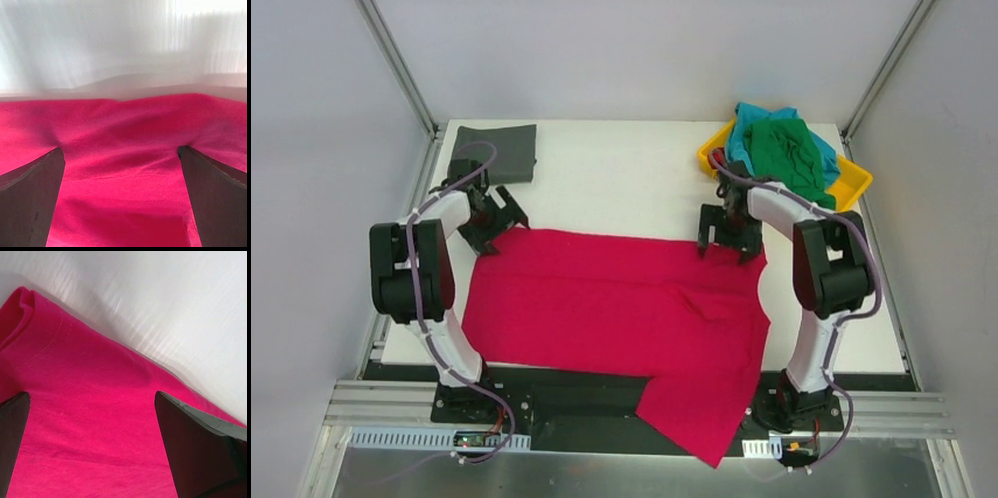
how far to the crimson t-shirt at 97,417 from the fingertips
38 millimetres.
